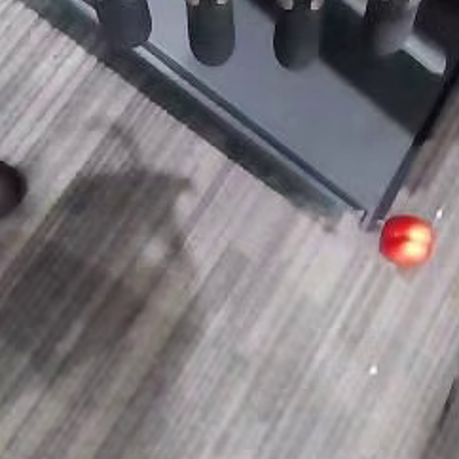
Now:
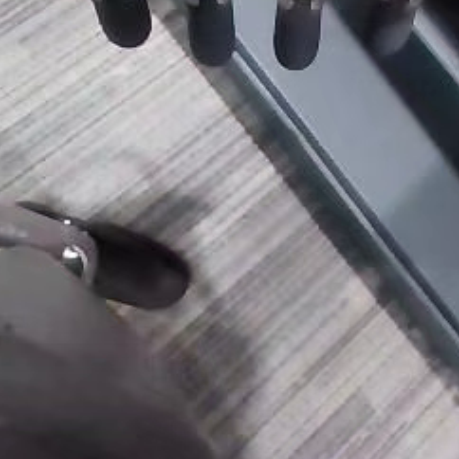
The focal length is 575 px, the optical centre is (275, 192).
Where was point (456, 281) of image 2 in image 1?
[271, 106]
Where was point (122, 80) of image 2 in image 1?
out of view
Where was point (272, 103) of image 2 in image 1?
out of view
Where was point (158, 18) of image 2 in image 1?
out of view
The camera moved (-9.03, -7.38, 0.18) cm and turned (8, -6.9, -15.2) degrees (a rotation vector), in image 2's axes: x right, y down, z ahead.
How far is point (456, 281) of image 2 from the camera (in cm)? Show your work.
In image 1: (271, 106)
Lens distortion: small
Corrected for the turn = (271, 106) rotated by (-8, 6.9, 15.2) degrees = (352, 197)
Disparity in x = 352 - 456 = -104 px
Pixels from centre = 352 - 275 = 77 px
Depth = (focal length * move right - pixels from centre * move ahead) / disparity = (575 * (-9.03) - 77 * 0.18) / (-104) = (-5192.25 - 13.86) / (-104) = -5206.11 / (-104) = 50.1 cm
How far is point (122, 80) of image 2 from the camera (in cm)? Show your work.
In image 1: out of view, so can't triangulate
Depth by eye ~ 59.7 cm
